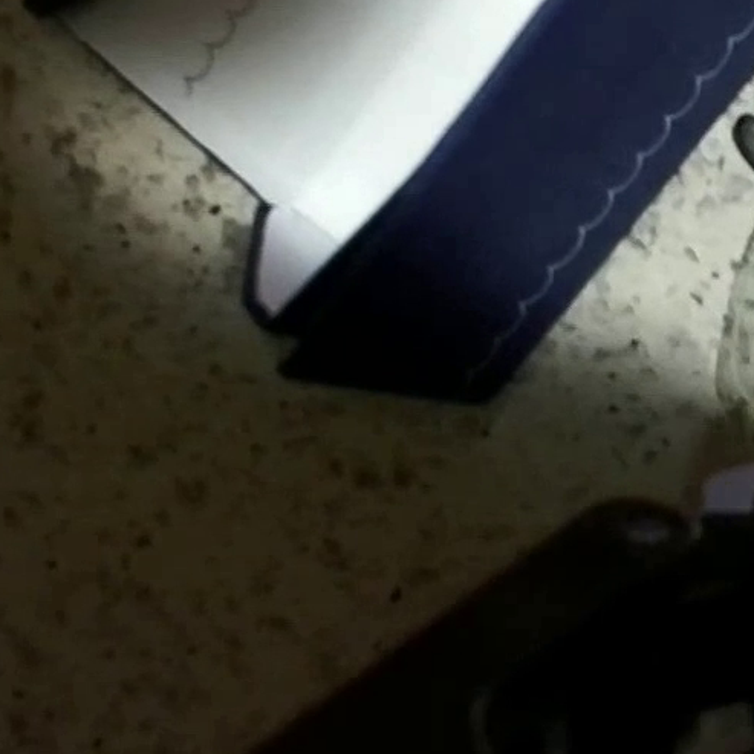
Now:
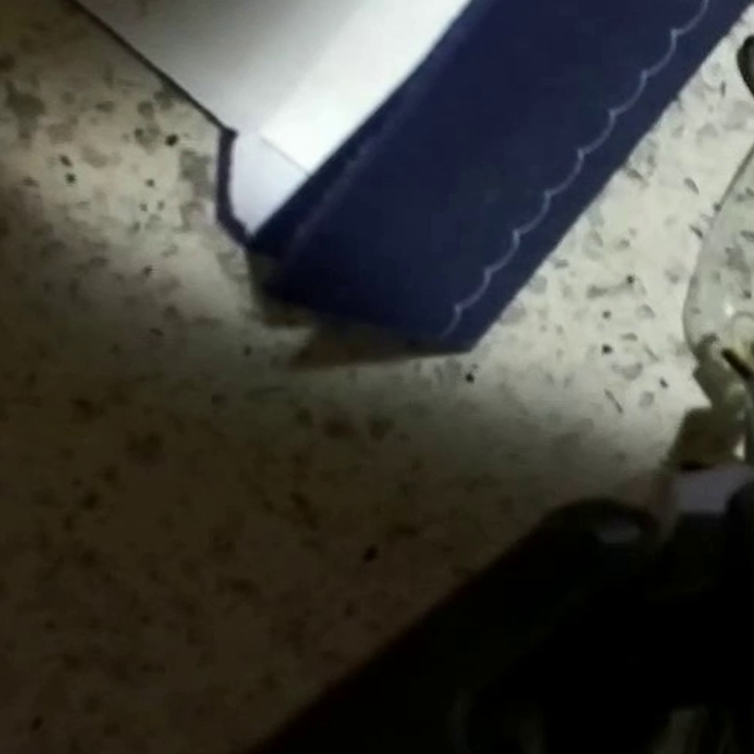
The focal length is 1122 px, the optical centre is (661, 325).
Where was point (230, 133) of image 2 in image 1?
[265, 205]
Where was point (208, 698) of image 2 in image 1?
[249, 724]
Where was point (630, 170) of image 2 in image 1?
[634, 240]
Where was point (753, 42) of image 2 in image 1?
[746, 120]
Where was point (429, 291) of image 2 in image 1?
[442, 357]
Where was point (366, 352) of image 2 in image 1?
[391, 407]
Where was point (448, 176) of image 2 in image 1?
[451, 262]
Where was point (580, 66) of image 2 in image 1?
[574, 157]
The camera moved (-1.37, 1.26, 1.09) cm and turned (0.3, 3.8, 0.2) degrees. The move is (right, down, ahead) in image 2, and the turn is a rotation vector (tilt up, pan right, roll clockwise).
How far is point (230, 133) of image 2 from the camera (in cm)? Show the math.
In image 1: (265, 205)
Lens distortion: small
With the camera's turn undone = (265, 205) rotated by (-0.3, -3.8, -0.2) degrees = (179, 209)
Shift in y = 209 - 133 = 76 px
Pixels from centre = 209 - 325 = -116 px
Depth = (focal length × move down - pixels from centre × move ahead) / shift = (1122 × 1.26 - (-116) × 1.09) / 76 = (1413.72 - (-126.44)) / 76 = 1540.16 / 76 = 20.3 cm
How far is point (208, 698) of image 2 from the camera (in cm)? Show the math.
In image 1: (249, 724)
Lens distortion: small
With the camera's turn undone = (249, 724) rotated by (-0.3, -3.8, -0.2) degrees = (163, 743)
Shift in x = 163 - 208 = -45 px
Pixels from centre = 163 - 661 = -498 px
Depth = (focal length × move right - pixels from centre × move ahead) / shift = (1122 × (-1.37) - (-498) × 1.09) / (-45) = (-1537.14 - (-542.82)) / (-45) = -994.32 / (-45) = 22.1 cm
